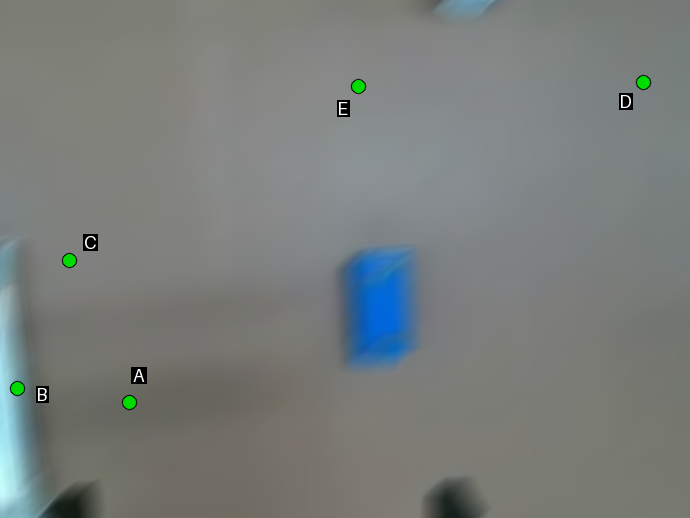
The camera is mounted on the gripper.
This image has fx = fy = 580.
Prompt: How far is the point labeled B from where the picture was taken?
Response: Around 56.5 centimetres.

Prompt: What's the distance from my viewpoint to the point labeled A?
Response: It's about 59.1 centimetres away.

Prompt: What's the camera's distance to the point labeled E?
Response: Roughly 59.6 centimetres from the viewpoint.

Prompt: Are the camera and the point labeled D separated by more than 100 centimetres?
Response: no

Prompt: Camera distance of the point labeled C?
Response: 57.6 centimetres from the camera.

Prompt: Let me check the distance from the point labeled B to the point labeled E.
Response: Roughly 47.1 centimetres in a straight line.

